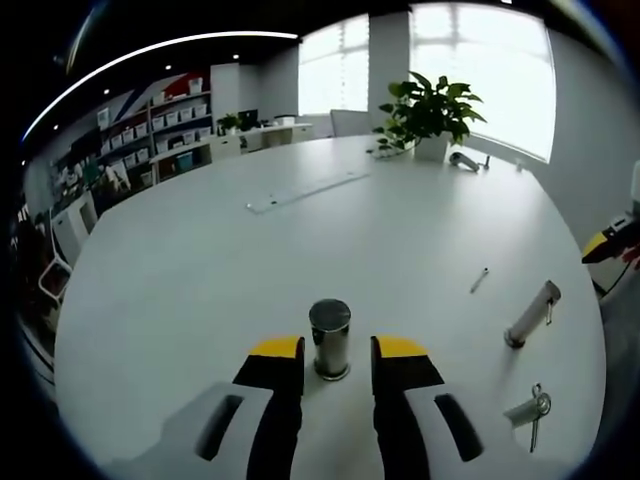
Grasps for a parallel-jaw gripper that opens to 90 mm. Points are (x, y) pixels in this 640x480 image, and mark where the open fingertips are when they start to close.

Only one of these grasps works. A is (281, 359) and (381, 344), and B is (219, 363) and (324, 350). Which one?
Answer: A

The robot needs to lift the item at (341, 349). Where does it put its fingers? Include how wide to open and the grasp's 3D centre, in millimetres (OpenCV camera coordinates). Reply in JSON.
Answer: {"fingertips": [[294, 344], [366, 342]], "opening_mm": 41, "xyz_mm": [-2, 57, 112]}

